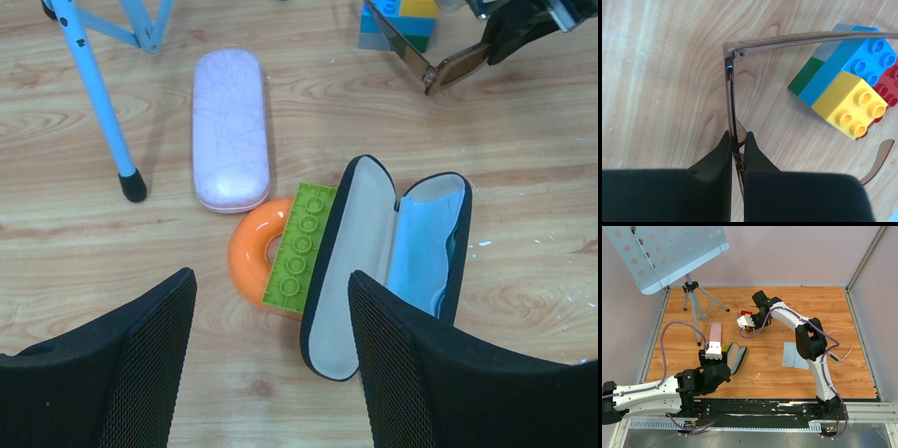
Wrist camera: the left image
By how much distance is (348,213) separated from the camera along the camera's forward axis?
27.8 centimetres

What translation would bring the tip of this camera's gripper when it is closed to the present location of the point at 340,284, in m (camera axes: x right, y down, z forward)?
(0.038, 0.019, 0.113)

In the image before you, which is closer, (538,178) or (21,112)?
(538,178)

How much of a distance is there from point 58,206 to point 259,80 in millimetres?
210

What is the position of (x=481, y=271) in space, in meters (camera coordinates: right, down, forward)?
(0.133, 0.036, 0.307)

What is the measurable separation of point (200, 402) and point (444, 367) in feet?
0.820

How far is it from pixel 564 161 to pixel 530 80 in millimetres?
85

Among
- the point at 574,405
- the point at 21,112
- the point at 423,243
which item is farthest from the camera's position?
the point at 21,112

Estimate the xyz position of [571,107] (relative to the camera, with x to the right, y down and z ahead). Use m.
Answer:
(0.233, -0.101, 0.362)

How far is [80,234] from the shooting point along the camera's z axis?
1.089ft

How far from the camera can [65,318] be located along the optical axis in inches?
11.92

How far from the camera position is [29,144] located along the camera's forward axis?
14.60 inches

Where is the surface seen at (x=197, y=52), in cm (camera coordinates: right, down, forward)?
(-10.5, -17.7, 40.8)

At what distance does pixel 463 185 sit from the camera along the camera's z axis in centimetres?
27.6

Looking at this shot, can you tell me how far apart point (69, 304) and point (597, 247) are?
40.5 cm

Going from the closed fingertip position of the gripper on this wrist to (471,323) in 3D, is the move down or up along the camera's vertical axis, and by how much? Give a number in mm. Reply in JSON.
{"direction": "down", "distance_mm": 50}

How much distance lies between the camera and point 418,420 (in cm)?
7.8

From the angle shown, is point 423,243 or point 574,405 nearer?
point 574,405

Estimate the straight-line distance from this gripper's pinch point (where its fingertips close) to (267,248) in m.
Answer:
0.165

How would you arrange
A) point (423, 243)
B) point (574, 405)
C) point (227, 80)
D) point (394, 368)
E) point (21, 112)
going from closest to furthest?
point (574, 405) < point (394, 368) < point (423, 243) < point (227, 80) < point (21, 112)

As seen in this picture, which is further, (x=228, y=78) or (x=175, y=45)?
(x=175, y=45)

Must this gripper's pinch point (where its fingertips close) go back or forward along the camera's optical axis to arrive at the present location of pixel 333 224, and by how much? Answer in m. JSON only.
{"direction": "forward", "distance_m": 0.125}

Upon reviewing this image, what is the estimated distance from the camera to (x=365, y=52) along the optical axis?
0.397 metres

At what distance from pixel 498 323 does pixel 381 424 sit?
22.3 cm

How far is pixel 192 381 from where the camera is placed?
0.282 meters

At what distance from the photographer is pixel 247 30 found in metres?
0.417

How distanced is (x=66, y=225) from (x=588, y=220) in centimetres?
42.2
